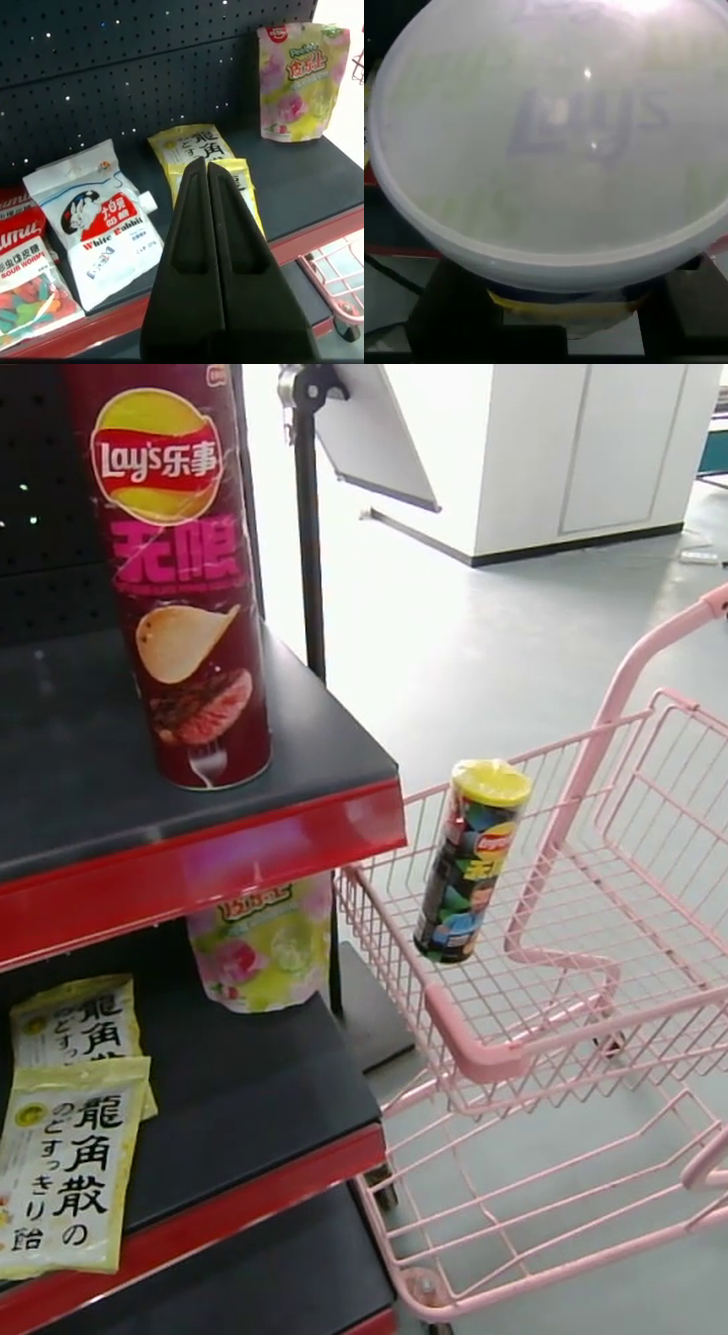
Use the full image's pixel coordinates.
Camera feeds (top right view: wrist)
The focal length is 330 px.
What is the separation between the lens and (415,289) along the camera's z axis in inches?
36.82

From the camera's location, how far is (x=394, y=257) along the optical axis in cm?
103.8

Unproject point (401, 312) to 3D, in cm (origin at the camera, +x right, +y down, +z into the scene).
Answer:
(-42.9, 38.8, 97.4)

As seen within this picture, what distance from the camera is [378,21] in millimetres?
688

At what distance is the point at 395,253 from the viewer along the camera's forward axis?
1010 millimetres

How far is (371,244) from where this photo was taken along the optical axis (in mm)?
1002

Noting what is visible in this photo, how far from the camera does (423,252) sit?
39.45 inches

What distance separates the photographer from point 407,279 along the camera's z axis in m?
0.943

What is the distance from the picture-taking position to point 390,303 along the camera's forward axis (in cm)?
98.1

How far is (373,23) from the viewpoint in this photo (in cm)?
69.3
